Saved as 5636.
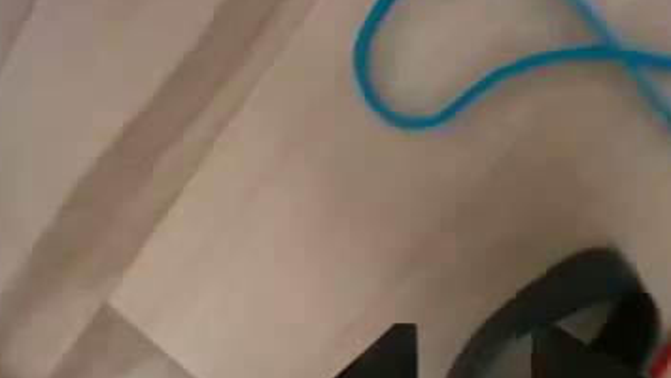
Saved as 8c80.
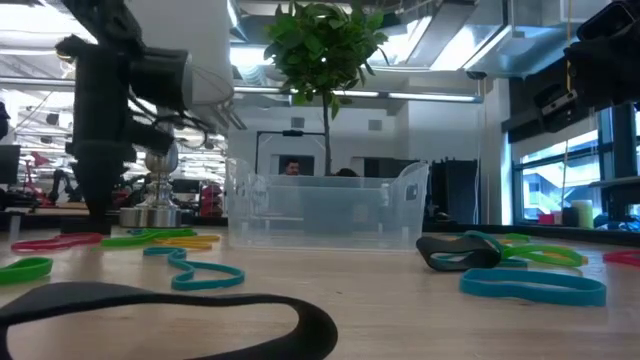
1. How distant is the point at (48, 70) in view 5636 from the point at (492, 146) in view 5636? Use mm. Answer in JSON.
{"answer_mm": 96}
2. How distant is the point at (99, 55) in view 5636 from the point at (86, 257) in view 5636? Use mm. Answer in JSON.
{"answer_mm": 46}
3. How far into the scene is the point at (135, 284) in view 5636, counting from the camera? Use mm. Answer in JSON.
{"answer_mm": 145}
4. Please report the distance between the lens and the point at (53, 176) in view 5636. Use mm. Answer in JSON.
{"answer_mm": 145}
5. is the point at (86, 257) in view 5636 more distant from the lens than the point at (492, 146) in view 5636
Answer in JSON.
{"answer": true}
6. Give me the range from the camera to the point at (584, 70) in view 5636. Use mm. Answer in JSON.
{"answer_mm": 109}
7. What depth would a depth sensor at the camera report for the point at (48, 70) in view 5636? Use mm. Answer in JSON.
{"answer_mm": 140}
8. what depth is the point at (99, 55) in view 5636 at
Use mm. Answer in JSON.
{"answer_mm": 137}
